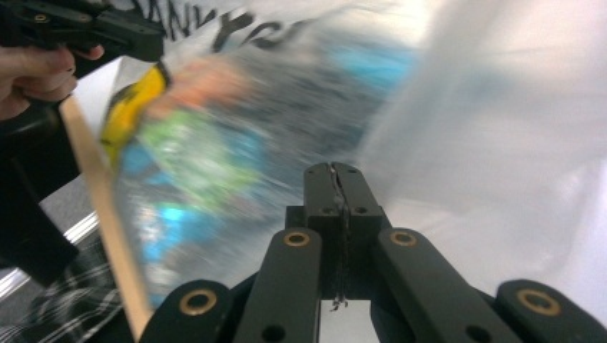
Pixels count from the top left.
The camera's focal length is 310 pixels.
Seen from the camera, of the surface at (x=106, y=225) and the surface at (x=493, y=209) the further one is the surface at (x=106, y=225).
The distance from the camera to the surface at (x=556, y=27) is 239 mm.
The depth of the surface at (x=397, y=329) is 63 mm.
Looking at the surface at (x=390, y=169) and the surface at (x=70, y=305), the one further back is the surface at (x=70, y=305).
